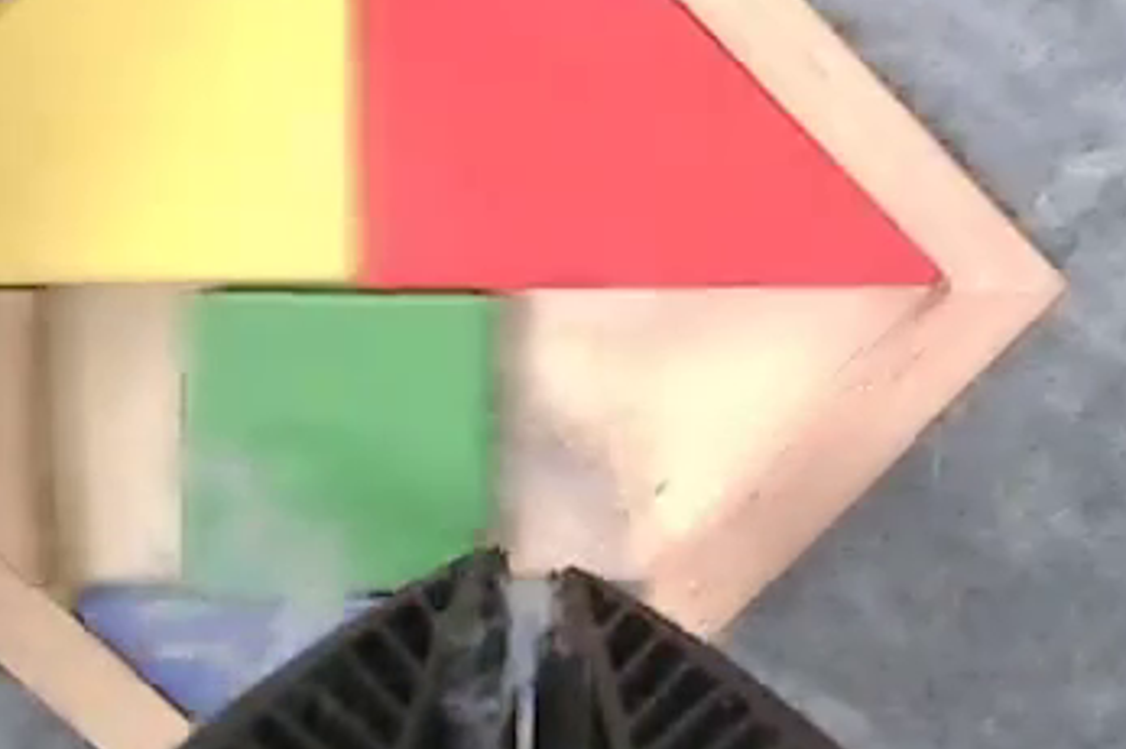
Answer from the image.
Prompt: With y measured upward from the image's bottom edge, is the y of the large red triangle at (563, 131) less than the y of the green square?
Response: no

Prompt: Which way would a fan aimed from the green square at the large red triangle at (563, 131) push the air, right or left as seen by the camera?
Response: right

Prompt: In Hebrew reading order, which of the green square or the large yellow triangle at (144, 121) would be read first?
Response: the green square

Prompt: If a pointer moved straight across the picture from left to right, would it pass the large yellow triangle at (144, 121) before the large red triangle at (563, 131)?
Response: yes

